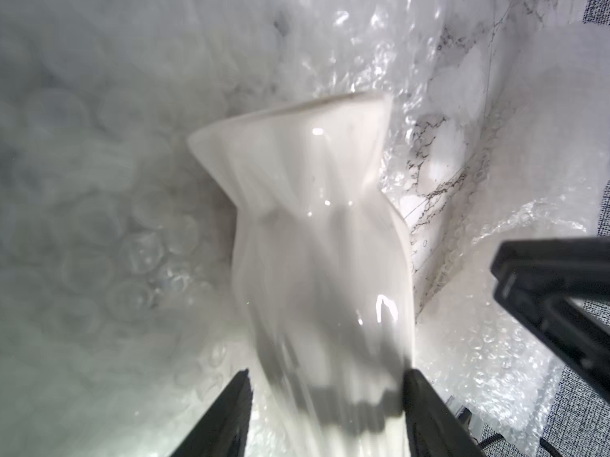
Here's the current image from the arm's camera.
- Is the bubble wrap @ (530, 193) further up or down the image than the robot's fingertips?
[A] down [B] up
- [B] up
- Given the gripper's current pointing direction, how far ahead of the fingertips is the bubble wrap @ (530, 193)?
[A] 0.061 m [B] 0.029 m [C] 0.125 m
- [C] 0.125 m
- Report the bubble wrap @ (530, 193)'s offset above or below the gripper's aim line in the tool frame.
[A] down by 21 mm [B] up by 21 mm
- [B] up by 21 mm
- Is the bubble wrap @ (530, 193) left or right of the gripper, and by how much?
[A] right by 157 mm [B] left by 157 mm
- [A] right by 157 mm
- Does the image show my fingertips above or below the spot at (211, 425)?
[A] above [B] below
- [A] above
